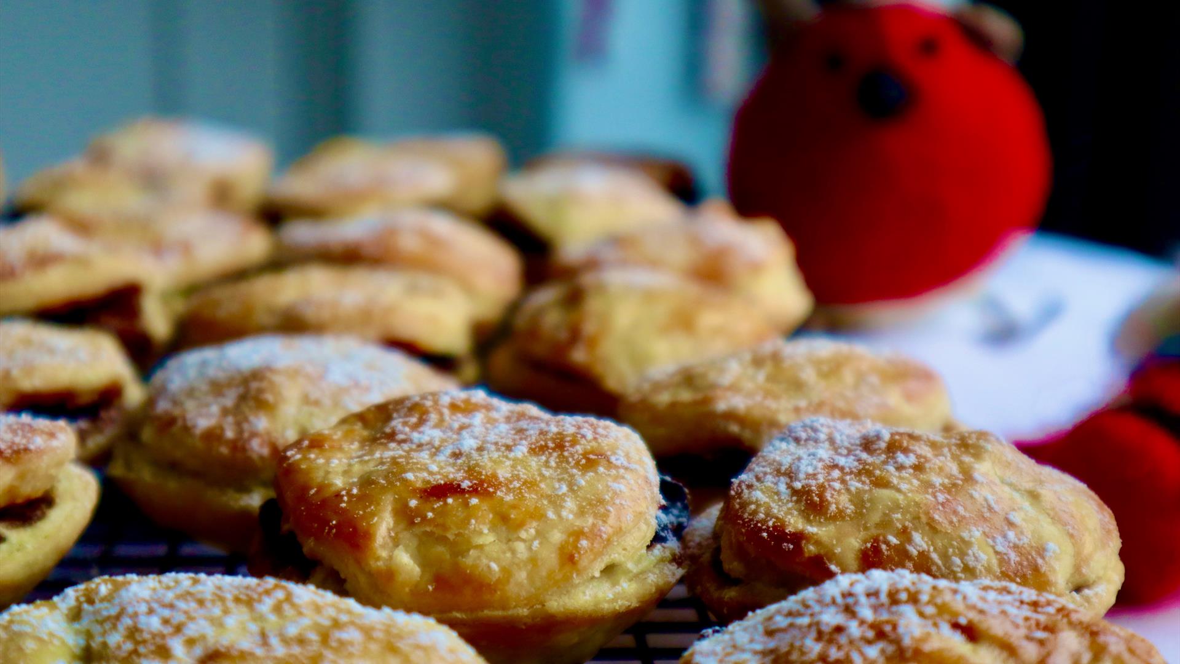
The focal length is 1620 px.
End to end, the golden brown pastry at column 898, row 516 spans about 68 millimeters.
